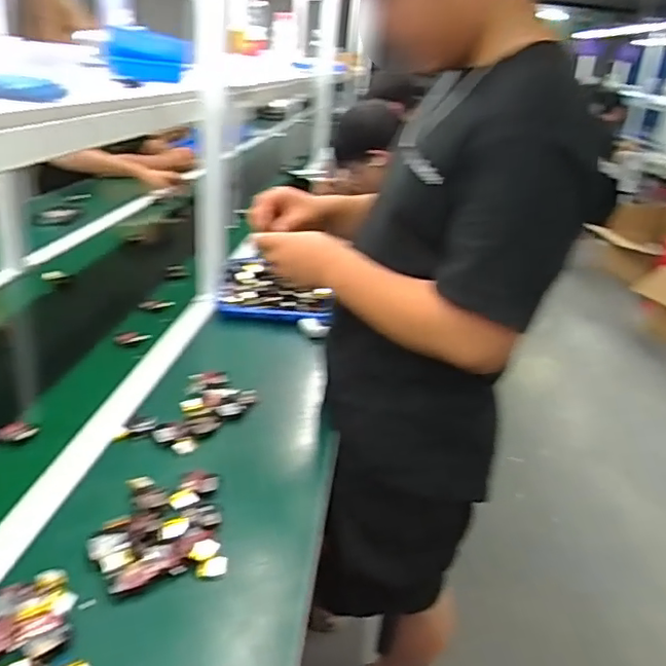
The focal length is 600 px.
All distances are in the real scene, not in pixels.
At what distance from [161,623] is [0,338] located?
3.156 feet

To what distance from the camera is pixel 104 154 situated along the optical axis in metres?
1.833

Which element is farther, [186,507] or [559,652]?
[559,652]

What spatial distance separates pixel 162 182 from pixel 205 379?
117.1 centimetres

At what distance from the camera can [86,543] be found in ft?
2.049

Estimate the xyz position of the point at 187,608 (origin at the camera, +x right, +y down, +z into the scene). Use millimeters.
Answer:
(-137, 261, 573)

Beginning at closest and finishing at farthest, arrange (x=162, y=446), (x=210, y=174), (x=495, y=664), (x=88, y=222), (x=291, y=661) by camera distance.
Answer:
(x=291, y=661) → (x=162, y=446) → (x=210, y=174) → (x=495, y=664) → (x=88, y=222)

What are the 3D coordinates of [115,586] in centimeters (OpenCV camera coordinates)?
(-20.8, 24.2, 58.1)

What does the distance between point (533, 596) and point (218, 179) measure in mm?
1308

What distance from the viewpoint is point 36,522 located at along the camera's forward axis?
0.646 m

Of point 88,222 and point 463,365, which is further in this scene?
point 88,222

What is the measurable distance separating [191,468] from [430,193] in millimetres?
448

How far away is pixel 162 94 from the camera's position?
984 millimetres

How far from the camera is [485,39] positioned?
2.277 feet

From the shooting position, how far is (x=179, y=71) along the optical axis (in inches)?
47.52

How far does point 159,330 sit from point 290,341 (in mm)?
237

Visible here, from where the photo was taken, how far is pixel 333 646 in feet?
3.946

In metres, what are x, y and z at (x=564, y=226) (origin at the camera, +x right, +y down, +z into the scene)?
(0.254, -0.117, 0.654)

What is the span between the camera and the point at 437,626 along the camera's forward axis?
1.032 m

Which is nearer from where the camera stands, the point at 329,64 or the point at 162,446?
the point at 162,446

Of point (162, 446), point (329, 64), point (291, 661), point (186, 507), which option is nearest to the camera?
point (291, 661)

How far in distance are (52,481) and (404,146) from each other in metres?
0.611

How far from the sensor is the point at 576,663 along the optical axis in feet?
5.019
